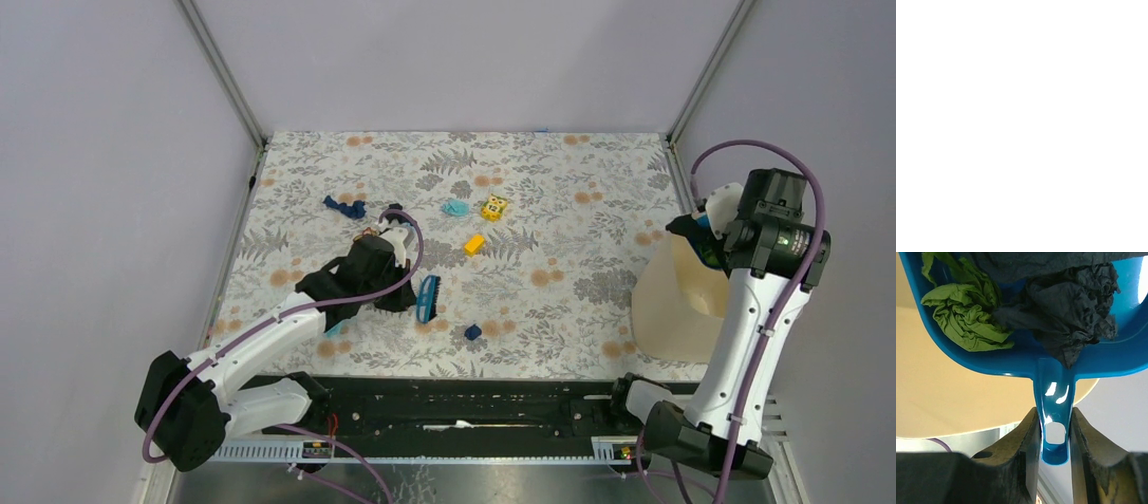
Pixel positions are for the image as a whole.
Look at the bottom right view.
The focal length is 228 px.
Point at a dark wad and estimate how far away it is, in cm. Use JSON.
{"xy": [1067, 299], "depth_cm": 9.2}
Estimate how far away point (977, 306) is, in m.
0.10
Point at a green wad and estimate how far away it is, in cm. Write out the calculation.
Location: (965, 310)
Edges: (921, 301), (1001, 301)
Span in the image = 1001 - 921 = 80 px
Actual span ≈ 3.4 cm
Distance = focal length × actual span / span in the image = 228 × 3.4 / 80 = 9.7 cm
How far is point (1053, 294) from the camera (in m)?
0.09
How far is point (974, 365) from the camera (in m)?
0.11
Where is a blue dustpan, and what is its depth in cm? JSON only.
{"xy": [1146, 330], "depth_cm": 11.3}
